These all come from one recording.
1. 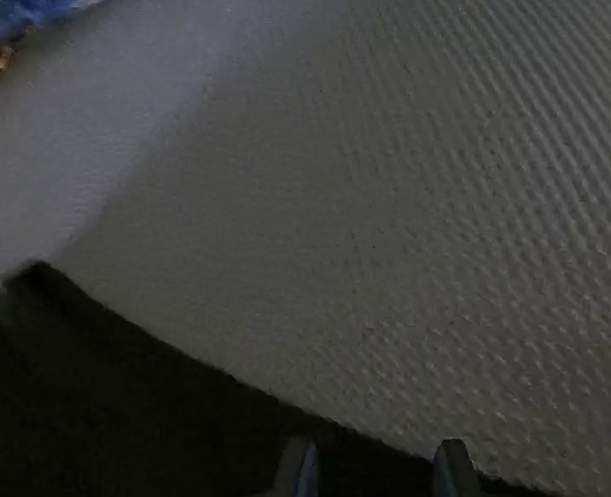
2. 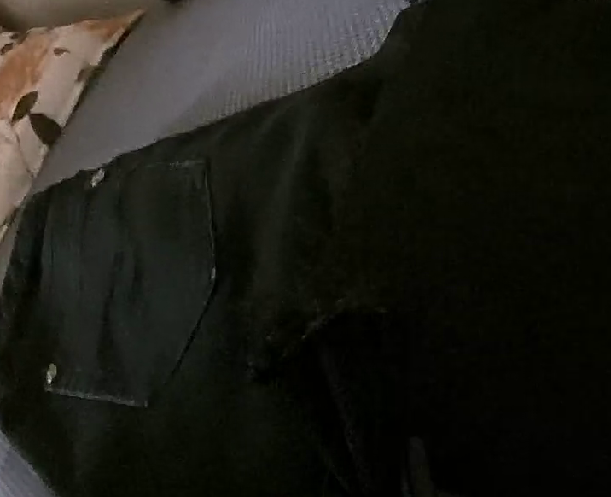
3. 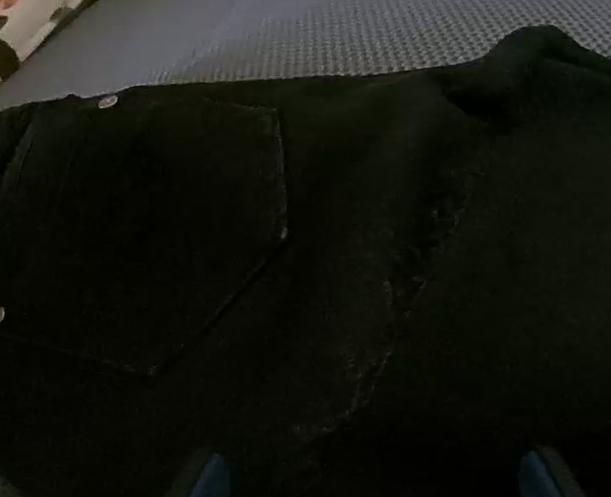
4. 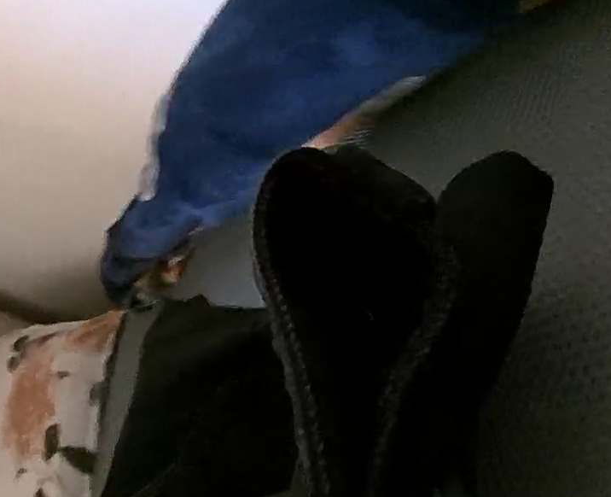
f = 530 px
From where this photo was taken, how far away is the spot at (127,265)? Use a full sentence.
The camera sees the spot at (127,265) at a depth of 56.0 cm.

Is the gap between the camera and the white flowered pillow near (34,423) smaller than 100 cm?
Yes.

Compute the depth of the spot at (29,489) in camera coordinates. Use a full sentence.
The spot at (29,489) appears at a camera distance of 61.6 cm.

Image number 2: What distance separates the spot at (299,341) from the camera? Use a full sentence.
The spot at (299,341) appears at a camera distance of 14.8 cm.

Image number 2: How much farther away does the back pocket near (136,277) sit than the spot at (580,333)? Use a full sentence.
The distance from the camera to the back pocket near (136,277) exceeds that to the spot at (580,333) by 12.7 cm.

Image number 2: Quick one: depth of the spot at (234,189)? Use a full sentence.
From the lens, the spot at (234,189) is about 20.6 cm away.

